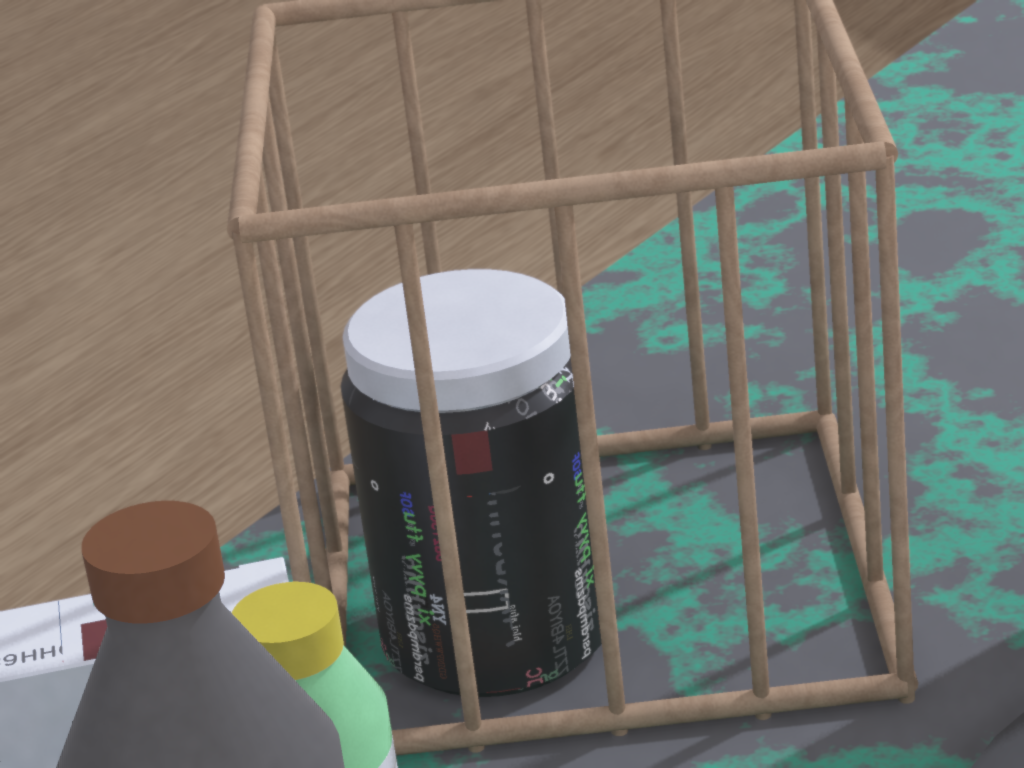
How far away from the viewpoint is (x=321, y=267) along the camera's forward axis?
326.8 centimetres

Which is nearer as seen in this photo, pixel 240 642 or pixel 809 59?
pixel 240 642

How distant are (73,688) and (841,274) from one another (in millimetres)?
309

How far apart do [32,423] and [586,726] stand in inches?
87.47

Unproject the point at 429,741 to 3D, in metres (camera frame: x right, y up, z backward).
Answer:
(-0.027, -0.116, -0.845)

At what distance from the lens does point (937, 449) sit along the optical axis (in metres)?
0.984

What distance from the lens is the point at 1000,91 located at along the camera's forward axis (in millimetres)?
1270

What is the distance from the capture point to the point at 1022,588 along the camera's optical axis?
0.898 metres

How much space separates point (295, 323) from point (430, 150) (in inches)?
104.97

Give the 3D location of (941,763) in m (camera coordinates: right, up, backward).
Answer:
(0.135, -0.119, -0.818)

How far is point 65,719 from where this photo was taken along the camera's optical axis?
762 mm

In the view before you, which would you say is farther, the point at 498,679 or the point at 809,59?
the point at 809,59

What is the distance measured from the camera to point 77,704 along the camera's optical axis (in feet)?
2.495

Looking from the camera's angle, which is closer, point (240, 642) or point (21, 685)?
point (240, 642)

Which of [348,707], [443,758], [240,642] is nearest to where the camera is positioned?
[240,642]

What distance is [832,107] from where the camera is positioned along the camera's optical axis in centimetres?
87.3

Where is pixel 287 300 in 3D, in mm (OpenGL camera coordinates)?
(-77, 29, -899)

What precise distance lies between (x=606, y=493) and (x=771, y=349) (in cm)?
12.3

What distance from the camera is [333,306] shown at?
316.9 cm

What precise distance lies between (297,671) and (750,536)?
169mm

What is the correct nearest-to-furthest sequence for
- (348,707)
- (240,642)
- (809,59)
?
(240,642) → (348,707) → (809,59)

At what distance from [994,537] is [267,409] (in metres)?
0.287

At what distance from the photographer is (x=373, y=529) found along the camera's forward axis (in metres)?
0.859
